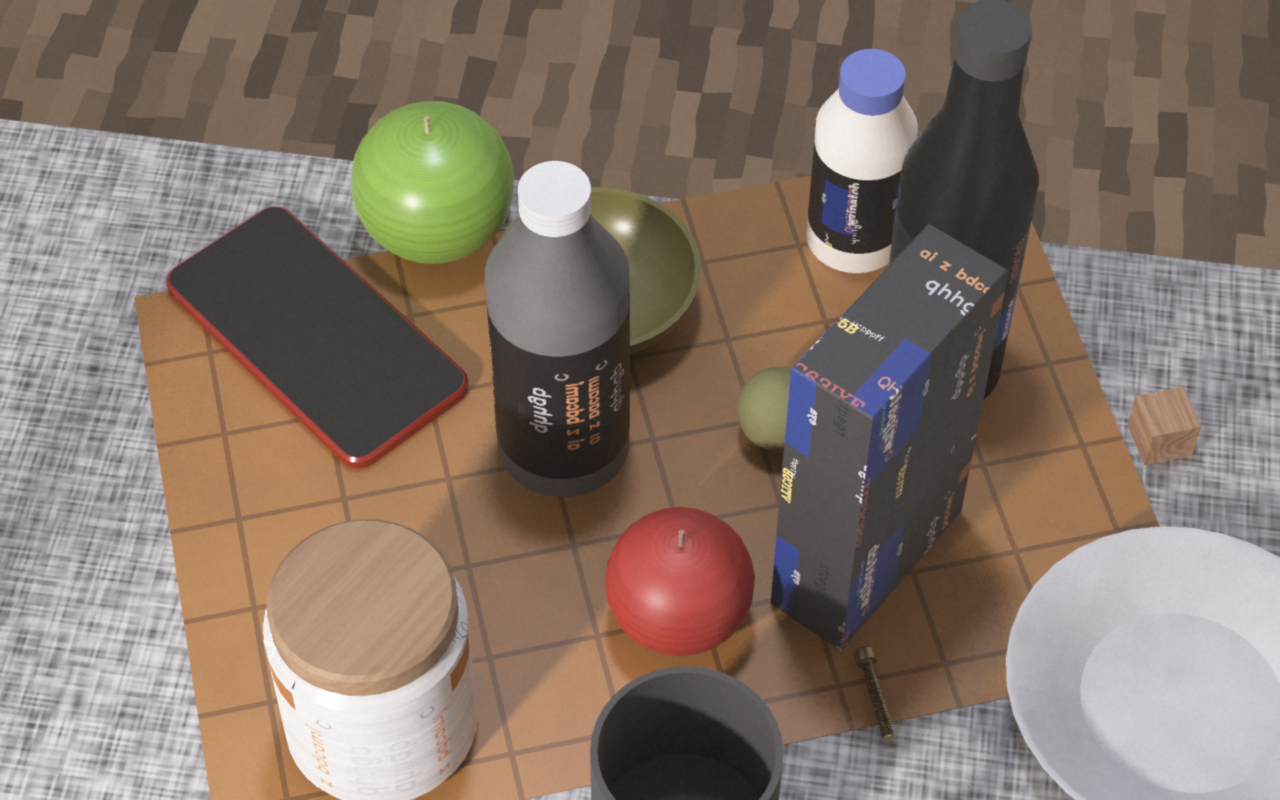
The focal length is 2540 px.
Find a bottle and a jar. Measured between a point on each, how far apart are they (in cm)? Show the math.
Bottle: pixel (559, 338), depth ≈ 108.0 cm
Jar: pixel (371, 661), depth ≈ 100.4 cm
Offset across the image ≈ 14.8 cm
Depth offset = 108.0 - 100.4 = 7.6 cm
Distance = sqrt(offset across the image^2 + depth offset^2) = sqrt(14.8^2 + 7.6^2) = 16.6 cm
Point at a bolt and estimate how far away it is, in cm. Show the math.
Position in the image: (875, 690)
Edge pixels: (862, 647), (892, 739)
Span in the image = sqrt((892 - 862)^2 + (739 - 647)^2) = 97 px
Actual span ≈ 4.4 cm
Distance = focal length * actual span / span in the image = 2540 * 4.4 / 97 = 115.2 cm
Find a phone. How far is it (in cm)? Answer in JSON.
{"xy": [317, 336], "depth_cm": 122.2}
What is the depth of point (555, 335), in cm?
107.8
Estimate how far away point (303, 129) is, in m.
2.215
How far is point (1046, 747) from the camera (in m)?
1.083
